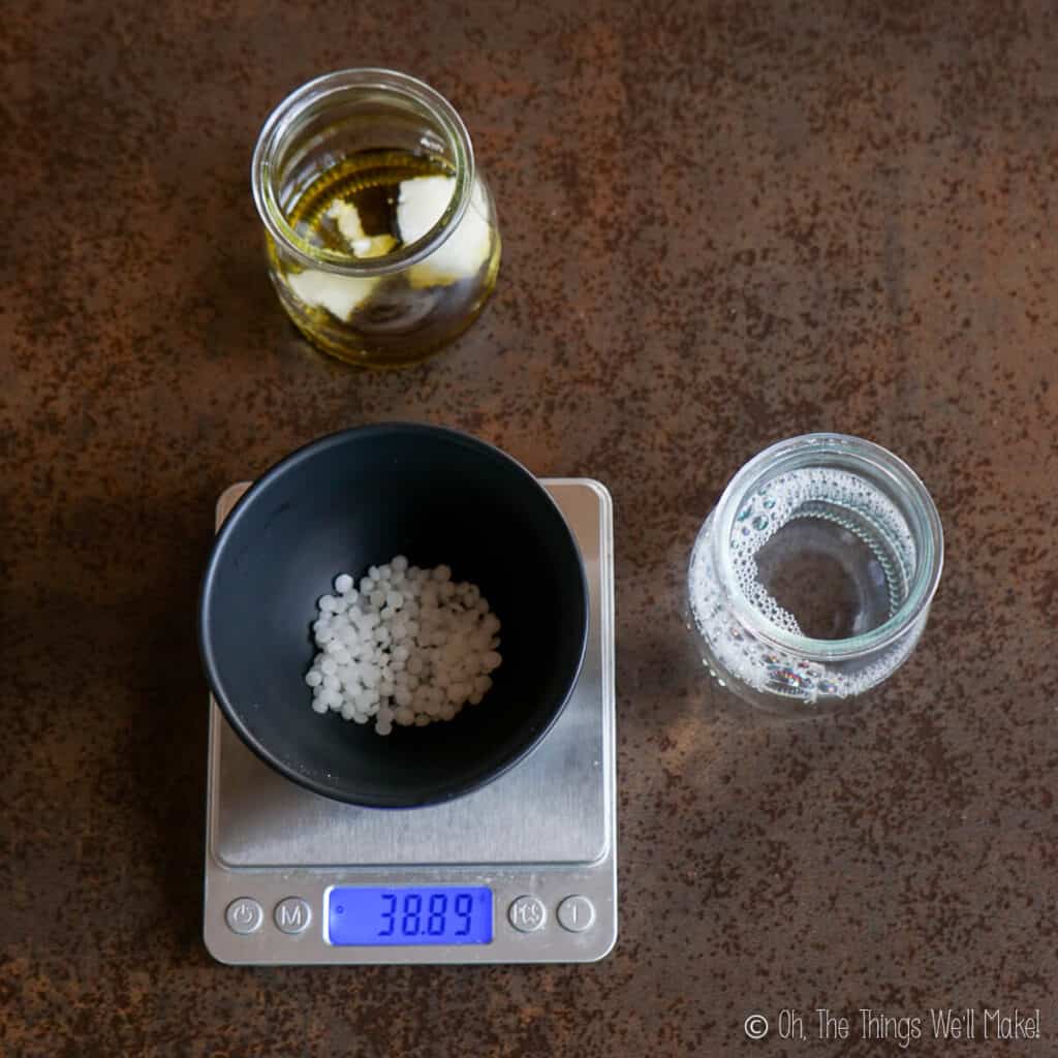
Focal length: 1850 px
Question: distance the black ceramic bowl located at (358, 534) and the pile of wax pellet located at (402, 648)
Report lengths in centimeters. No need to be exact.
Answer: 3 cm

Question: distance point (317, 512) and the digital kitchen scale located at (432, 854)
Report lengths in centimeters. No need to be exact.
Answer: 9 cm

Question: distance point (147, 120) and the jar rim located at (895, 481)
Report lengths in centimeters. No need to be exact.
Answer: 22 cm

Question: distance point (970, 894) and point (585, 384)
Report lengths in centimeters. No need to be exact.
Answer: 17 cm

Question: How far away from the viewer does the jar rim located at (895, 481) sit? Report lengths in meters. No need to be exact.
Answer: 0.46 m

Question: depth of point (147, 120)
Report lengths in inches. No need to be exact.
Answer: 20 in

